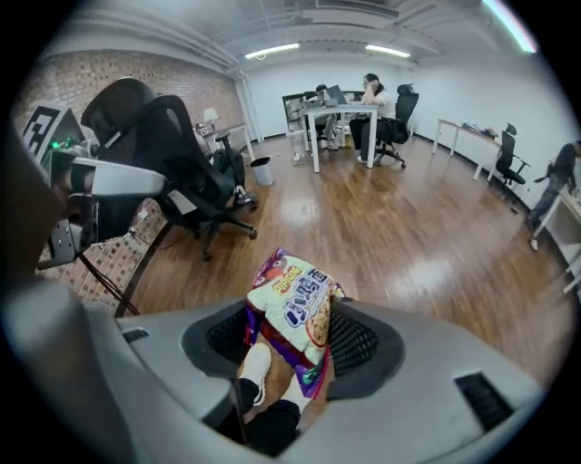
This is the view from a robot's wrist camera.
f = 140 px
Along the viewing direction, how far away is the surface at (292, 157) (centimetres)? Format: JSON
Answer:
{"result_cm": 215.6}
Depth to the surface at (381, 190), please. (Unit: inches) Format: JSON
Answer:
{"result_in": 43.7}
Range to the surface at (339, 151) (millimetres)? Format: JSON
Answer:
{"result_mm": 2051}
